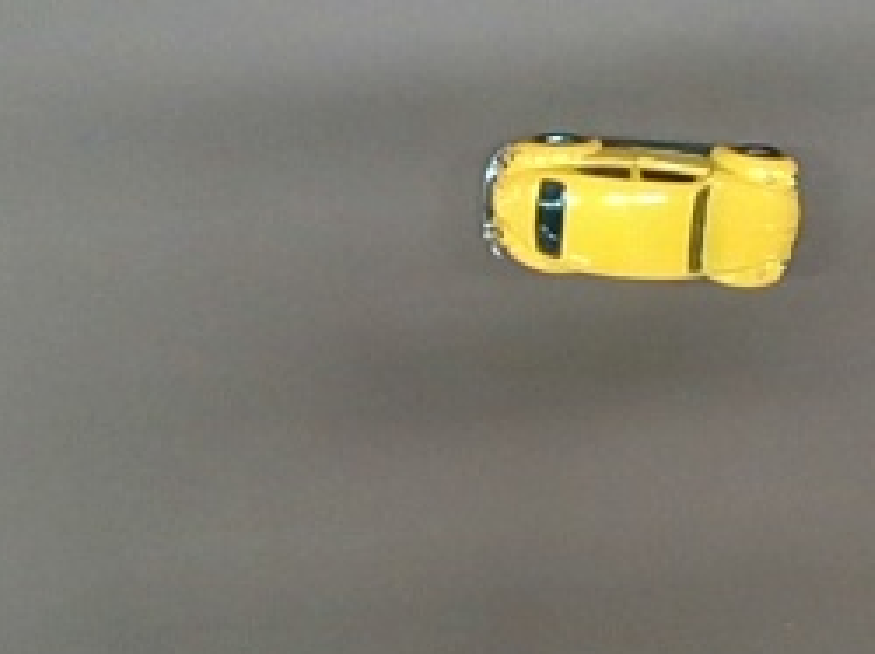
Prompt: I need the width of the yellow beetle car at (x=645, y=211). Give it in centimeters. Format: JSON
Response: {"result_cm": 4.7}

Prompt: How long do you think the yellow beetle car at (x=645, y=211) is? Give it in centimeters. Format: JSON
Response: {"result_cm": 10.7}

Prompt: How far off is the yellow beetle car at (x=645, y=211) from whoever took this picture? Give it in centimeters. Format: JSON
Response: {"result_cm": 44.8}

